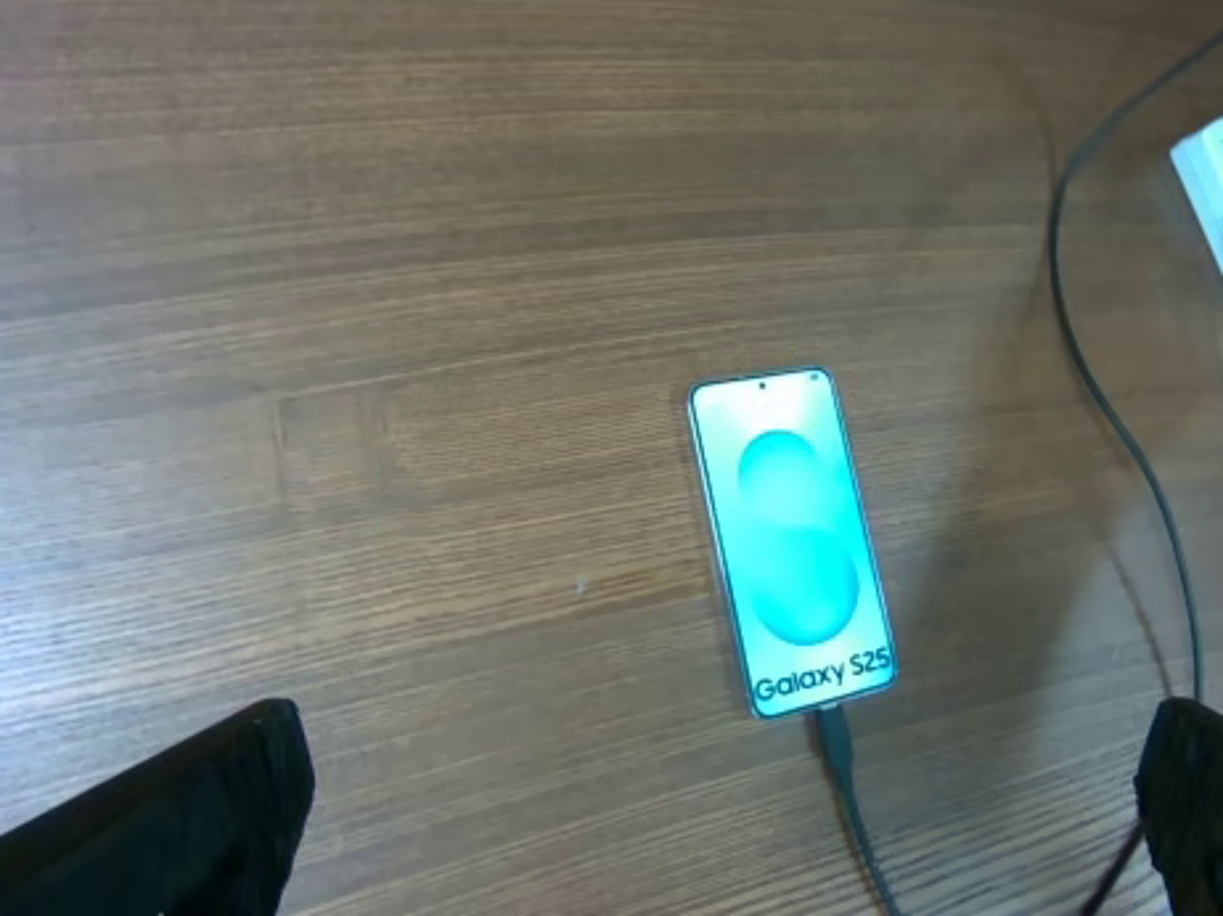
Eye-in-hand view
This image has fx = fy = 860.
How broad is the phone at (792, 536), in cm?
7.0
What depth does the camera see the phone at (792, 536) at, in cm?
37.8
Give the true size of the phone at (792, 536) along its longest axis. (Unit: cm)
14.5
